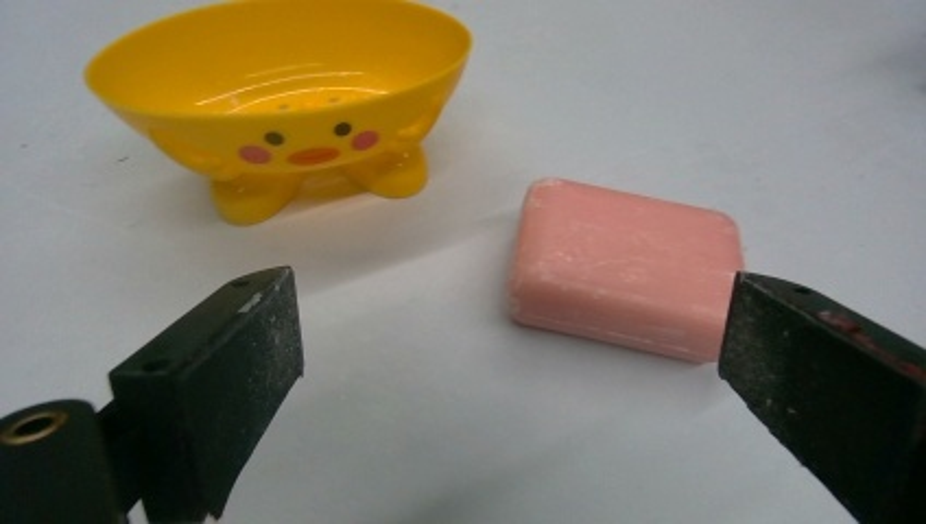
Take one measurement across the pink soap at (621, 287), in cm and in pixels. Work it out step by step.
Actual size ≈ 5.3 cm
Edge pixels: (610, 343), (641, 195)
Size in the image = √((641 − 610)² + (343 − 195)²) = 151 px
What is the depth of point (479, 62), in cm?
26.3
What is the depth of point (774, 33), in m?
0.30
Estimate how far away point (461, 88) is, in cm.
24.8
